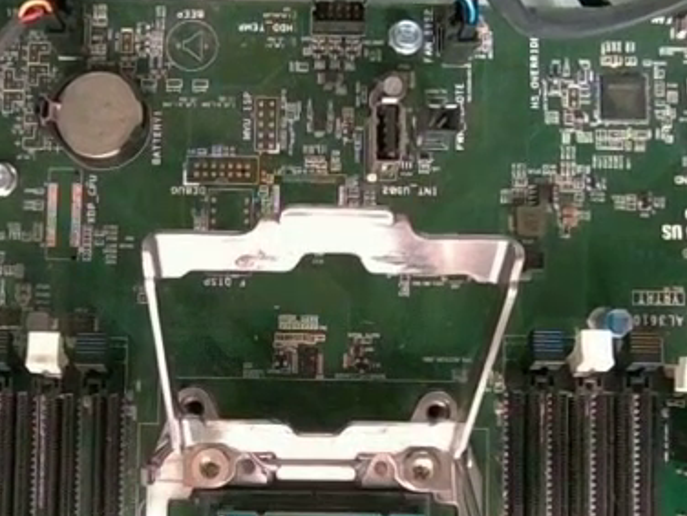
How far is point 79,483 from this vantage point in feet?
0.507

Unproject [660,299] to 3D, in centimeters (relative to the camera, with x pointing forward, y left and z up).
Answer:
(17.5, -7.3, -1.0)

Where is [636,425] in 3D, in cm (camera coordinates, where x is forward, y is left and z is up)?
(16.5, -6.5, -3.7)

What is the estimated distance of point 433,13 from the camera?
178 mm

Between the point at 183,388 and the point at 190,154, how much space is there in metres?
0.054

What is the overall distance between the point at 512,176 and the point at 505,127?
0.012 metres

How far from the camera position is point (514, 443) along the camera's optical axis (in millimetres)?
165

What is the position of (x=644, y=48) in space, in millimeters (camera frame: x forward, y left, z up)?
(183, -71, 49)

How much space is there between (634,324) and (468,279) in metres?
0.040

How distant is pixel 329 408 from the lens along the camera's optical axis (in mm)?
165

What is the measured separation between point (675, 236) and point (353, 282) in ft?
0.250

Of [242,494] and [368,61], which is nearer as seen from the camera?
[242,494]

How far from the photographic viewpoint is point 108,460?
15.6cm

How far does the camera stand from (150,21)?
0.566 ft

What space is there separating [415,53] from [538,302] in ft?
0.213

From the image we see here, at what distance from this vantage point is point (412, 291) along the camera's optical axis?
0.170 meters

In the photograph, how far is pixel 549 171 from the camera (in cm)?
17.7

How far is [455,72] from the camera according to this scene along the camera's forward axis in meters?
0.178

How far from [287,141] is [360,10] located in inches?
1.36
